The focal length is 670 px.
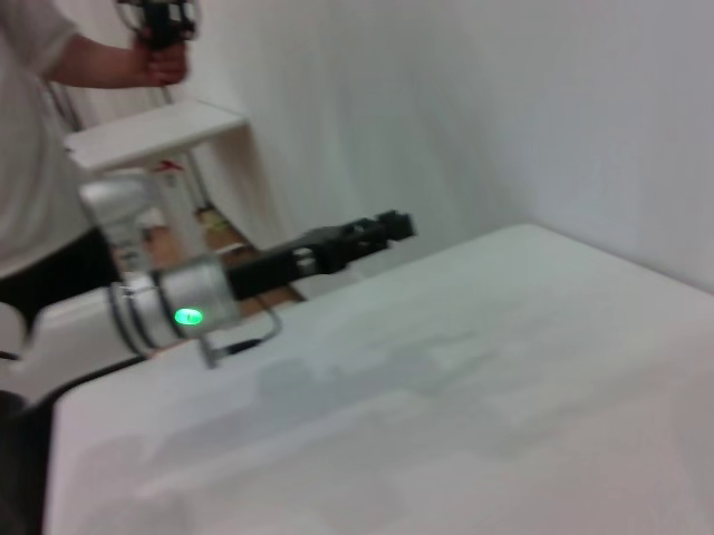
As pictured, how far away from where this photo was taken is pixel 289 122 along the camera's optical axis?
1.772m

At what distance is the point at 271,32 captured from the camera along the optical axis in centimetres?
164.4

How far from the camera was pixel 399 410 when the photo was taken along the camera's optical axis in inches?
22.37

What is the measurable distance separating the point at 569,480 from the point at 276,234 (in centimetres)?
202.8

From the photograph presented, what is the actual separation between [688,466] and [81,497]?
45.5 cm

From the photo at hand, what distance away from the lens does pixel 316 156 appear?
1661 millimetres

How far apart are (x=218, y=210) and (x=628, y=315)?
122.73 inches

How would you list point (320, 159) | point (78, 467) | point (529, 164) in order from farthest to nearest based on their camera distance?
1. point (320, 159)
2. point (529, 164)
3. point (78, 467)

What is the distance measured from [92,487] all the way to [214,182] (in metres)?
2.861

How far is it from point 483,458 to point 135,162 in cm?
177.2

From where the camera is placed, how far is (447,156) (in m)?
1.043

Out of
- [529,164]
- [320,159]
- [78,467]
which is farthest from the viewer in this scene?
[320,159]

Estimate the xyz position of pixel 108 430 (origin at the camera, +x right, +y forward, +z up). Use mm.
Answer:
(-236, 630, -150)

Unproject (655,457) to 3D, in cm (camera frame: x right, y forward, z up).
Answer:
(19.9, 46.6, -12.9)

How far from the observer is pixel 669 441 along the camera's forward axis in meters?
0.477

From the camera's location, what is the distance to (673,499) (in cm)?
43.0

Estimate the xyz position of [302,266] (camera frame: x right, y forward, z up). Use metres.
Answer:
(-0.042, 0.464, 0.002)

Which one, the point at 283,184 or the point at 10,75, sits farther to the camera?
the point at 283,184

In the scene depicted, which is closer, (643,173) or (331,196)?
(643,173)

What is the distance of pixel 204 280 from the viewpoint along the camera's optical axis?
447 mm

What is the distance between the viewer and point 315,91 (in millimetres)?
1504

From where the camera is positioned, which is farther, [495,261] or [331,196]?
[331,196]

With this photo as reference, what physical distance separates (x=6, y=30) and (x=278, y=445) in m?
0.878
